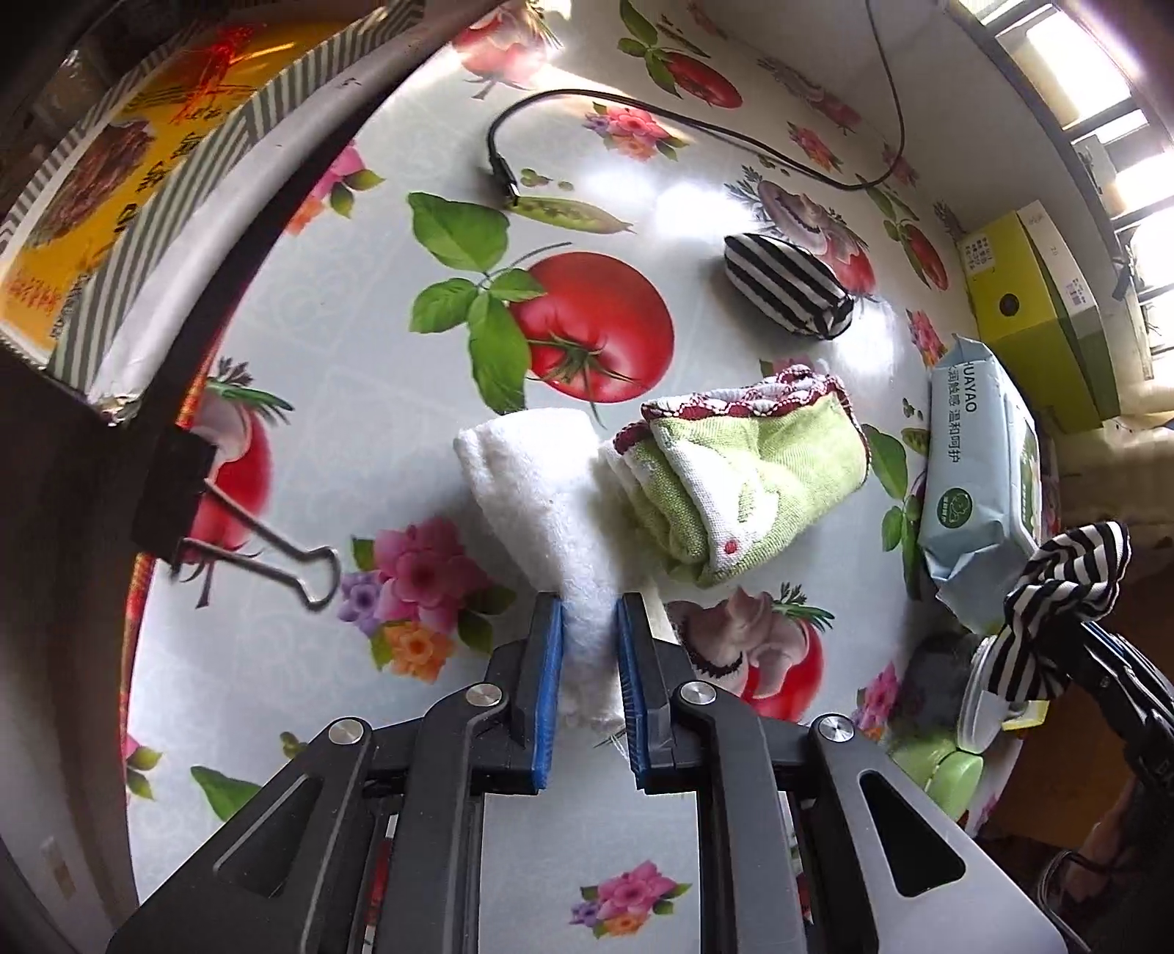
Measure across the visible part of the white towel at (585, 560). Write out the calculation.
Real size ≈ 3.4 cm
Edge pixels: (531, 583), (640, 539)
Size in the image = sqrt((640 - 531)^2 + (583 - 539)^2) = 118 px
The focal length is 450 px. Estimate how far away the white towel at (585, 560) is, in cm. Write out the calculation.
Distance = focal length * real size / size in the image = 450 * 3.4 / 118 = 13.0 cm
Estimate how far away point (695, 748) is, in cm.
6.9
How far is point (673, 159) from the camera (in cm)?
19.4
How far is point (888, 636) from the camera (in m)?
0.202
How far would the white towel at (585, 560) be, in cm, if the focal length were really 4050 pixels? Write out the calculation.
Distance = focal length * real size / size in the image = 4050 * 3.4 / 118 = 116.7 cm
